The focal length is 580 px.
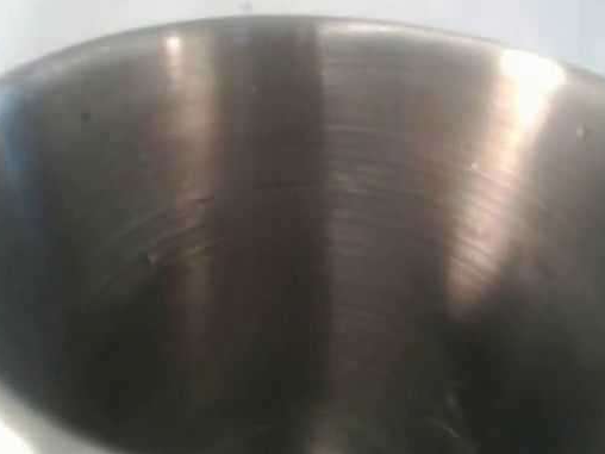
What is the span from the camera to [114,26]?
1.160ft

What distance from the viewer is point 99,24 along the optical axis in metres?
0.350

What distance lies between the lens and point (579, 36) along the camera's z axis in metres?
0.522

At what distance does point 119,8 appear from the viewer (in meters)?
0.350

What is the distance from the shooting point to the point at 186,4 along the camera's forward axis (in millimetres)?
364

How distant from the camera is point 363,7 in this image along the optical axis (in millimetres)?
420

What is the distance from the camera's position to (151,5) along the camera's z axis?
356 millimetres
